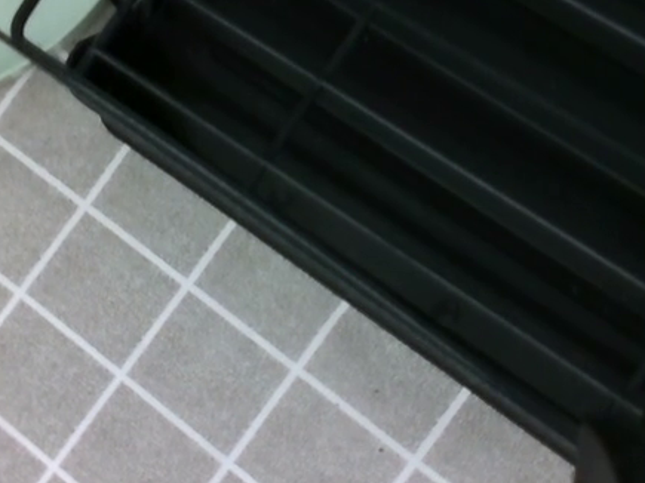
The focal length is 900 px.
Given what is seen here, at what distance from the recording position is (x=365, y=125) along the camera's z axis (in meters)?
0.29

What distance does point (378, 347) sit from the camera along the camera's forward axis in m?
0.31

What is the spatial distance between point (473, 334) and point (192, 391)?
0.10 metres

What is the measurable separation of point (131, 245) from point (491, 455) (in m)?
0.14

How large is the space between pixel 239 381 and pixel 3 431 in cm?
8.9

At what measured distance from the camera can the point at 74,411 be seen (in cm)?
31.8

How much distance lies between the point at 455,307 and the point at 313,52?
9.7 centimetres

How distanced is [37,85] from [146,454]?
0.14 meters

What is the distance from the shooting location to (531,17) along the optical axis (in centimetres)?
29.2

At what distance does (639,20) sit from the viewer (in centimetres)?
28.7

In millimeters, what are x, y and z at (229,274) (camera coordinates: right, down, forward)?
(-33, 12, 314)

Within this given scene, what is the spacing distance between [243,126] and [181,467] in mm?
120

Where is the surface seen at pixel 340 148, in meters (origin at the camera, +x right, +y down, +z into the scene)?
(0.006, -0.031, 0.295)

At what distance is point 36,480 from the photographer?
0.32m

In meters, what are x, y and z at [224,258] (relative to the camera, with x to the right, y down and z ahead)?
(-0.034, 0.006, 0.315)

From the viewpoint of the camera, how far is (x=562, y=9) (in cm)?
29.1

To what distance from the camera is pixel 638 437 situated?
0.11 metres

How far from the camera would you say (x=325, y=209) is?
0.29 meters
